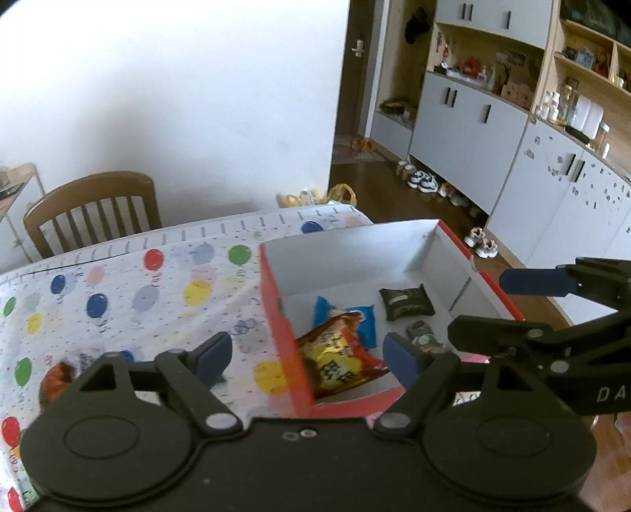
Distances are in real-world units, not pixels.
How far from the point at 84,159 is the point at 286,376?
1101 mm

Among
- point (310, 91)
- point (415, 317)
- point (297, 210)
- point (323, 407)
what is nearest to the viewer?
point (323, 407)

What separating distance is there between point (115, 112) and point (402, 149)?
2311 mm

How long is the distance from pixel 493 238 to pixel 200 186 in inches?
71.61

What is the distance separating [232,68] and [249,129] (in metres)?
0.264

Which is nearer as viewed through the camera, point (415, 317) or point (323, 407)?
point (323, 407)

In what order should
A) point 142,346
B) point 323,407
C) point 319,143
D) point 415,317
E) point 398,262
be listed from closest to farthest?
point 323,407 < point 142,346 < point 415,317 < point 398,262 < point 319,143

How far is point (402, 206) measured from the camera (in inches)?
80.64

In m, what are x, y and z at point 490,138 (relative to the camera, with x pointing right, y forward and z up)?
(1.181, 1.528, 0.862)

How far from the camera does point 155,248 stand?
47.3 centimetres

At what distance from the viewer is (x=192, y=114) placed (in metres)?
0.904

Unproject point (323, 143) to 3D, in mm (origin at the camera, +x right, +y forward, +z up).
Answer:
(57, 1208, 552)

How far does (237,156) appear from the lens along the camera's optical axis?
1.104 m

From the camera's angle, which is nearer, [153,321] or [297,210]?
[153,321]

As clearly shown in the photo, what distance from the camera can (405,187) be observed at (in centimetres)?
226.5

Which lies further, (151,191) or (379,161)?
(379,161)

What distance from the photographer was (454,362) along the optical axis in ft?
0.295

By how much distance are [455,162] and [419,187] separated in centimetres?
38.8

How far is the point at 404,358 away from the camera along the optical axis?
112 mm

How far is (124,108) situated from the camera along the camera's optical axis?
77.1cm

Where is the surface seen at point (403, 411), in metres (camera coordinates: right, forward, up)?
(0.023, 0.064, -0.035)

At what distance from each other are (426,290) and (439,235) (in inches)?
3.67

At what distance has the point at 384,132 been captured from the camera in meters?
2.571
